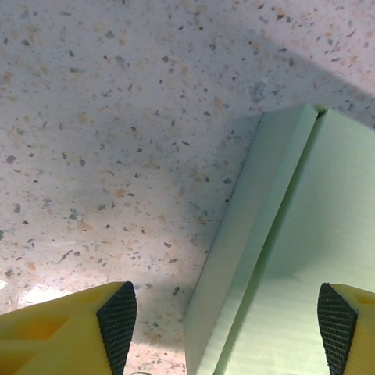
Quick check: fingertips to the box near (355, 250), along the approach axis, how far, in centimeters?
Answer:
Roughly 1.8 cm.
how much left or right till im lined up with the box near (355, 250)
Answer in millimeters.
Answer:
45 mm to the right.
